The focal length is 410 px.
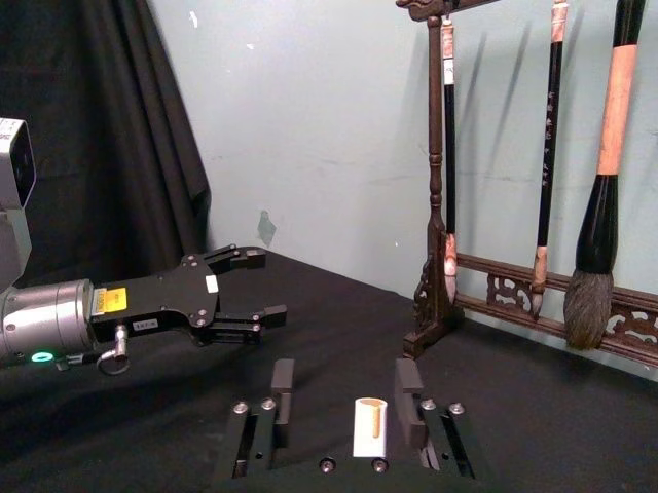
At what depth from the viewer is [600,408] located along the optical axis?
0.337 metres

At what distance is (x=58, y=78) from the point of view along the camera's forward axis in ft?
2.616

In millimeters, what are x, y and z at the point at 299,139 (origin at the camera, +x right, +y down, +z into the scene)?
(-43, -172, 646)

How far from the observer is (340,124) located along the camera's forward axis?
57.0cm

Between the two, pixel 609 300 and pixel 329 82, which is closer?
pixel 609 300

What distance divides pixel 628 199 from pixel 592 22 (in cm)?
14.6

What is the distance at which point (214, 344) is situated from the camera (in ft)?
1.637

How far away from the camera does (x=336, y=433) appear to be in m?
0.348

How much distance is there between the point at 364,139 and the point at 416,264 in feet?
0.597

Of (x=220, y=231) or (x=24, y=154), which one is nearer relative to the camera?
(x=24, y=154)

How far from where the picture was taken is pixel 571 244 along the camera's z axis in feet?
1.237

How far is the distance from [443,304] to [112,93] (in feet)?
2.596

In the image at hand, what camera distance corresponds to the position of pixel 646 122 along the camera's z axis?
12.22 inches

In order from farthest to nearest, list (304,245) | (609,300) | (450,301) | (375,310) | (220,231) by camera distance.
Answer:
1. (220,231)
2. (304,245)
3. (375,310)
4. (450,301)
5. (609,300)

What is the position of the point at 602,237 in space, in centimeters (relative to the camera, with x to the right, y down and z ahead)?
(19.8, -0.7, 28.8)

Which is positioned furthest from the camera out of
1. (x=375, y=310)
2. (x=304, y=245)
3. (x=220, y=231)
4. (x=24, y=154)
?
(x=220, y=231)

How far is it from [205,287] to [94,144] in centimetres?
70.1

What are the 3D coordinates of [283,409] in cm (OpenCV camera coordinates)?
(-1.5, 5.5, 13.7)

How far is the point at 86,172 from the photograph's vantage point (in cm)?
86.0

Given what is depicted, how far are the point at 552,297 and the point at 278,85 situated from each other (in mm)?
499

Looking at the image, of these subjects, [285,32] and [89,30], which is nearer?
[285,32]

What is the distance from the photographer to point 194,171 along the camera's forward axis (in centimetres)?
92.2

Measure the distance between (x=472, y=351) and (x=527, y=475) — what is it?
15.1 centimetres
